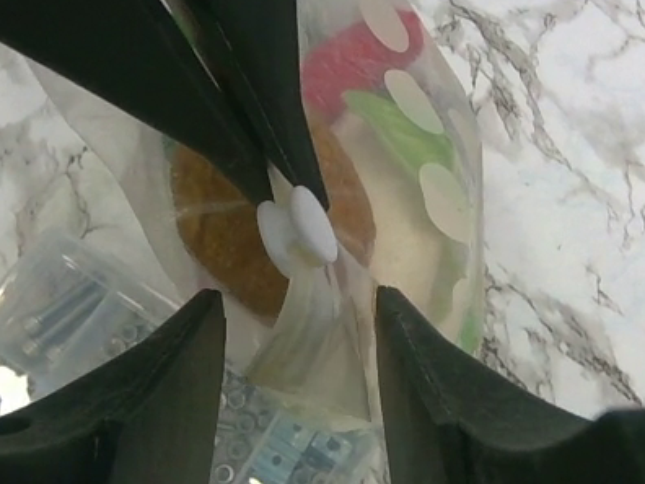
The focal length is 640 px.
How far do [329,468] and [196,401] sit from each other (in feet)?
0.793

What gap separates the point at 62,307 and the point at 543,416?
12.81 inches

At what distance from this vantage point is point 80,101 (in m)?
0.387

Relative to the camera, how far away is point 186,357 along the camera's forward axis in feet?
0.341

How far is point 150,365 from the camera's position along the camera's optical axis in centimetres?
9.7

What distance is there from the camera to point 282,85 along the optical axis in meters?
0.112

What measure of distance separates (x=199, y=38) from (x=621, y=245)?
35.5 cm

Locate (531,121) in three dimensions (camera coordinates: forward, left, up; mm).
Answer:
(417, -138, 79)

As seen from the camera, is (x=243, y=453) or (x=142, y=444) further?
(x=243, y=453)

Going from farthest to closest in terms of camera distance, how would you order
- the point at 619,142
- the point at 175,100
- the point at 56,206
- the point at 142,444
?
the point at 619,142 > the point at 56,206 > the point at 175,100 > the point at 142,444

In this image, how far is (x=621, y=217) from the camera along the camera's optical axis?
399 millimetres

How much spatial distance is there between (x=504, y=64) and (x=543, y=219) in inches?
4.46

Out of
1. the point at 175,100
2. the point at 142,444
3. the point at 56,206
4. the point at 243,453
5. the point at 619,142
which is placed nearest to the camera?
the point at 142,444

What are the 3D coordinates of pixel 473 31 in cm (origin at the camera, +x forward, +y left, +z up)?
(43.7, -10.5, 14.6)

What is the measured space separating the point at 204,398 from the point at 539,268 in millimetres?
306

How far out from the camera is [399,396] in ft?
0.326

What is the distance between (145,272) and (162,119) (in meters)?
0.276

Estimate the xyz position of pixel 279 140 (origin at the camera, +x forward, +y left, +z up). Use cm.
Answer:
(12.1, 0.8, 1.9)

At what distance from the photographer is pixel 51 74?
1.284 ft

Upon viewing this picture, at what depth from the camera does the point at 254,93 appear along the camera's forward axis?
0.110 metres

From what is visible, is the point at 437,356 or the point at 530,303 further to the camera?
the point at 530,303

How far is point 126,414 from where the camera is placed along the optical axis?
0.256 feet

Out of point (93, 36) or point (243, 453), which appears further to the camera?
point (243, 453)
